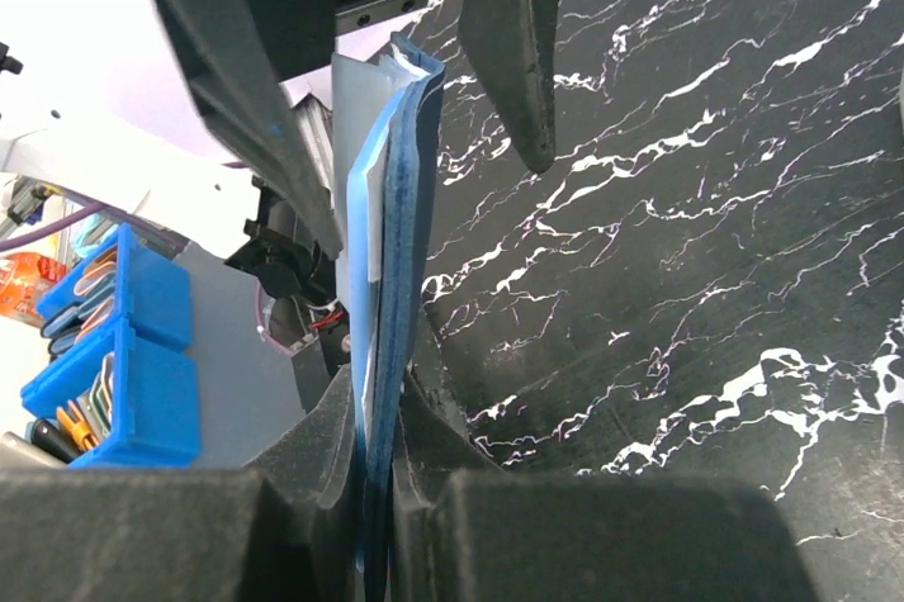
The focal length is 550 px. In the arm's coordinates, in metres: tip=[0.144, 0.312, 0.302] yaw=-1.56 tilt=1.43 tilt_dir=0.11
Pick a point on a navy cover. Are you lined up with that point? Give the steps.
Navy cover: pixel (391, 249)
Where the gripper would land if lowered vertically: (615, 513)
Offset right in the image ≈ 0.046 m (measured in the arm's xy plane; from this camera angle, the point appears left of the landing spot)
Offset up in the image ≈ -0.009 m (measured in the arm's xy plane; from this camera angle, the point appears above the landing spot)
Image right, in the arm's axes = (cos(yaw), sin(yaw)) = (cos(-1.56), sin(-1.56)) = (0.011, -1.000)
Image up, in the arm's axes = (-sin(yaw), cos(yaw)) = (1.000, 0.011)
Move = offset right · image right + offset up · image up = 0.046 · (0.011, -1.000) + (-0.009) · (1.000, 0.011) = (-0.008, -0.046) m
Target = tip + move = (0.144, 0.312) + (-0.008, -0.046) = (0.136, 0.266) m
Distance to move = √((-0.008)² + (-0.046)²) = 0.047 m
Lined up (within 0.02 m)? 0.047 ≥ 0.02, so no
